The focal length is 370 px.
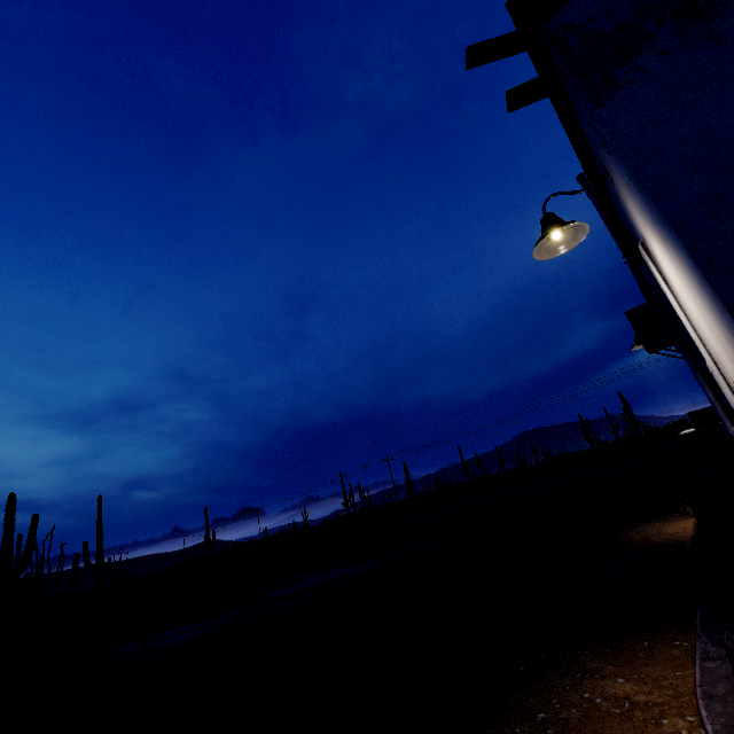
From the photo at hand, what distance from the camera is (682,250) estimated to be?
173cm

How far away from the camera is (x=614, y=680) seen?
2.91 meters

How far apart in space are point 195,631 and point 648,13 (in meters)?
15.6

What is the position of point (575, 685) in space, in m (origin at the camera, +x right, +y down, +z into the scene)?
(1.72, 2.63, 3.03)

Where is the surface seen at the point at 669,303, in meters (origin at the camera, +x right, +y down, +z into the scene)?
(3.32, -0.70, 4.03)

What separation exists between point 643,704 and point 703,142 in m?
3.53

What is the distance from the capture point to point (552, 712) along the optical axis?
277cm

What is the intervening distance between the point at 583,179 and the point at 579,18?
3111 millimetres

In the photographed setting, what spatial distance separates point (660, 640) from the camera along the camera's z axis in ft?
11.0

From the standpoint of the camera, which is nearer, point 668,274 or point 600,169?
point 668,274

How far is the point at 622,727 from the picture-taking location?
244cm

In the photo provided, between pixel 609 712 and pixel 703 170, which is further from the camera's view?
pixel 609 712

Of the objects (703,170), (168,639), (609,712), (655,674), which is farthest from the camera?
(168,639)

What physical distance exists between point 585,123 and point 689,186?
4.17ft

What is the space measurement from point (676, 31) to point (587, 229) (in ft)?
4.70

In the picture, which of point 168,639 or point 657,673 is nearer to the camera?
point 657,673

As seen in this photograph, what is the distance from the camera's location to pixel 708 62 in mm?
1636

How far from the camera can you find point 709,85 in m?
1.62

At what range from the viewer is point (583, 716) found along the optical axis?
8.71ft

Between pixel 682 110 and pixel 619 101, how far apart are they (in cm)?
30

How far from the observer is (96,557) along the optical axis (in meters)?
33.8

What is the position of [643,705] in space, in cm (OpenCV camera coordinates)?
(194, 237, 257)

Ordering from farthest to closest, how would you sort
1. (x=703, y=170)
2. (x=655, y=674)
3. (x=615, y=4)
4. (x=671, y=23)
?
(x=655, y=674), (x=615, y=4), (x=671, y=23), (x=703, y=170)
